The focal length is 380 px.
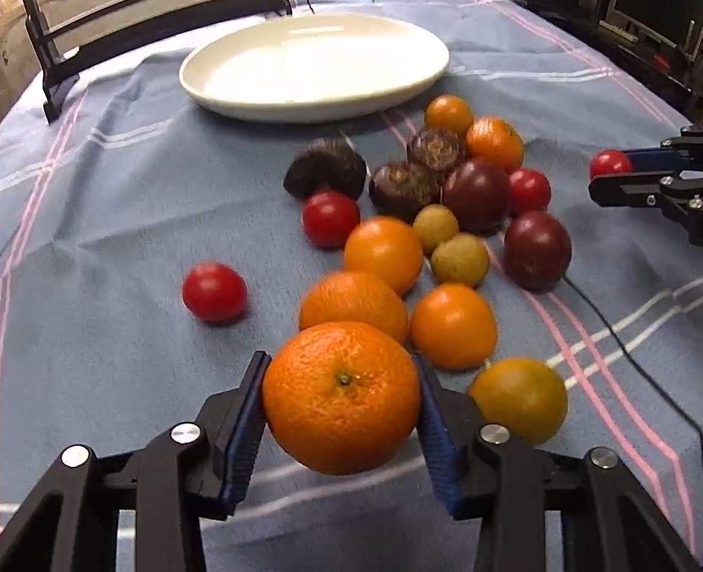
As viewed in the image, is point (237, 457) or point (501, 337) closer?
point (237, 457)

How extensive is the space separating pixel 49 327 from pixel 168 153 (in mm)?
160

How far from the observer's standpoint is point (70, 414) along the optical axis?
0.145 m

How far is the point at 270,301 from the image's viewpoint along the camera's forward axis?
0.186 m

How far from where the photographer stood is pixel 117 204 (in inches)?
8.89

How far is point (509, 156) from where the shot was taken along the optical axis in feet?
0.739

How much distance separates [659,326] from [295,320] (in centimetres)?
19.9

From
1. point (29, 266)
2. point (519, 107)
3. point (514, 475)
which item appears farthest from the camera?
point (519, 107)

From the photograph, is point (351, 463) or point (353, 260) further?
point (353, 260)

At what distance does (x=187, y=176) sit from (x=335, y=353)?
8.06 inches

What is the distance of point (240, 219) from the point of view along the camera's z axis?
218 millimetres

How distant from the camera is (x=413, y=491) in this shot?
5.16 inches

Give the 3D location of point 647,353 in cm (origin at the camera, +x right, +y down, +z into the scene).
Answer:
(15.5, 3.7, 15.2)

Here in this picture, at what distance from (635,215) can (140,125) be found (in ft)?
1.390

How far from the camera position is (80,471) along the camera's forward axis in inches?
2.22

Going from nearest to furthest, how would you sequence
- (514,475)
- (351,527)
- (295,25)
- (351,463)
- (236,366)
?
(514,475)
(351,463)
(351,527)
(236,366)
(295,25)

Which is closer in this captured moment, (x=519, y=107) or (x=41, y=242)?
(x=41, y=242)

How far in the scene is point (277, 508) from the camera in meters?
0.127

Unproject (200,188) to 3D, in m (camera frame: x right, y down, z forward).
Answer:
(-0.101, -0.064, 0.234)

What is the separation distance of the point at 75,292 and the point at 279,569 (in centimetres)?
18.6

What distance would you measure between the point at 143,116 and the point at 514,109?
356 millimetres

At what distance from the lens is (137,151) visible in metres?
0.264

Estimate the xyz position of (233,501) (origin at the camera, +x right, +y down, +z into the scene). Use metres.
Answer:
(-0.024, 0.045, 0.066)
